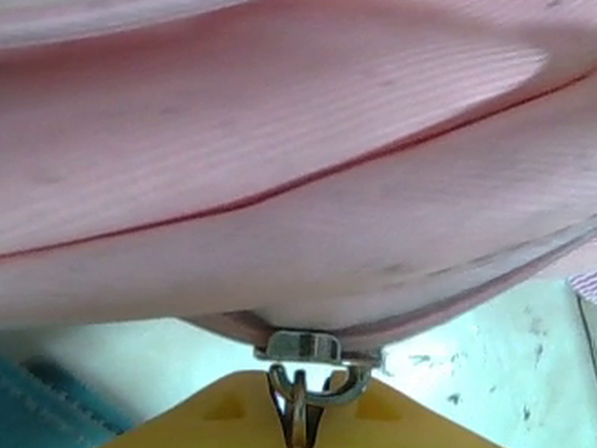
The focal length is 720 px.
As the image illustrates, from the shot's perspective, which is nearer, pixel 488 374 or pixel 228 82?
pixel 228 82

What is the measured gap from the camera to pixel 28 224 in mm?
77

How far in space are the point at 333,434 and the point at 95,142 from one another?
0.040 meters

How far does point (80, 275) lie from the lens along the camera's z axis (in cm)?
8.0

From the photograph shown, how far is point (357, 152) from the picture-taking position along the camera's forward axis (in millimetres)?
81

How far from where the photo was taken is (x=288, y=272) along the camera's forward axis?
0.082 meters

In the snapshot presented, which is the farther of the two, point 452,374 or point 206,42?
point 452,374

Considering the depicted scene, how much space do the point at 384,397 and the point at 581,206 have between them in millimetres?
32

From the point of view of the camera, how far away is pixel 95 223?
7.8 cm

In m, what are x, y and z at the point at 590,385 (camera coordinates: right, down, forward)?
(0.073, 0.040, 0.184)

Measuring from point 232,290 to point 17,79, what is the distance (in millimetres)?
34

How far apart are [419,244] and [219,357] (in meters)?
0.076

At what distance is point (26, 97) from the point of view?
7.8cm

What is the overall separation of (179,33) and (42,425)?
0.259ft

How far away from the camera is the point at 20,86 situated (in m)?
0.078

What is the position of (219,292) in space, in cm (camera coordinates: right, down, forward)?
(-0.9, 0.8, 8.2)

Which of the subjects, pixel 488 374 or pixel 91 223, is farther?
pixel 488 374

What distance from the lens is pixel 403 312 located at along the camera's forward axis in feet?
0.291

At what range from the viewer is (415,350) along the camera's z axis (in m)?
0.165

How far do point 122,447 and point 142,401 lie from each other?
0.230 ft

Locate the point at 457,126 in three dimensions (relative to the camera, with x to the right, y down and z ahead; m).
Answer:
(0.019, -0.011, 0.083)
